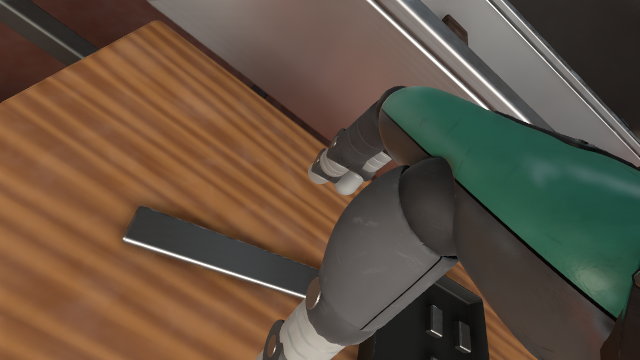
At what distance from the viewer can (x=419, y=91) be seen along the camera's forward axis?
133mm

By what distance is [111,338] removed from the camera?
9.10 inches

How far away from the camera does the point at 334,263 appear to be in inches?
4.42

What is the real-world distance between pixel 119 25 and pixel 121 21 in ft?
0.093

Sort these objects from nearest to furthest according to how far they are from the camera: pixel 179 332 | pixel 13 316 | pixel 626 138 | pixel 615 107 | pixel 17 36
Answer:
pixel 13 316
pixel 179 332
pixel 17 36
pixel 626 138
pixel 615 107

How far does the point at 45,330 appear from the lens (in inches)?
8.45

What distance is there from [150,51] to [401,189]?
37.8 cm

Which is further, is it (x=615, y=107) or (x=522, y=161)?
(x=615, y=107)

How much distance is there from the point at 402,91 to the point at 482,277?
0.089 meters

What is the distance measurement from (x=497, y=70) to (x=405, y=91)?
1.582 metres

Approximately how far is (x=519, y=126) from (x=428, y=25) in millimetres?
545

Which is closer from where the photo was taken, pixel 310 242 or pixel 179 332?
pixel 179 332

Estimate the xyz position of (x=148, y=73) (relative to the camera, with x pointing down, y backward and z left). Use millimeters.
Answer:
(-115, -356, 186)

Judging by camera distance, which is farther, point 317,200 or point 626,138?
point 626,138

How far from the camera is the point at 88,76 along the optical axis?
0.316 meters

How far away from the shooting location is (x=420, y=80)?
2.084ft

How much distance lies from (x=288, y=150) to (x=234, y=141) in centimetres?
7.1

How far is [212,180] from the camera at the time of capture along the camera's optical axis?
13.24 inches

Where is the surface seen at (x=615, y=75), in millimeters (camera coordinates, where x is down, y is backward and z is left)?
(-1138, -3579, -3219)

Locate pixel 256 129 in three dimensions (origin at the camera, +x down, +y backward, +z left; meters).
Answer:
(-0.062, -0.404, 0.078)

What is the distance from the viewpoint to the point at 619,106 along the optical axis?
377.5cm

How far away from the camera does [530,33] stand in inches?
51.63

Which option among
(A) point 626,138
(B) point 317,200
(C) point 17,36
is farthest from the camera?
(A) point 626,138
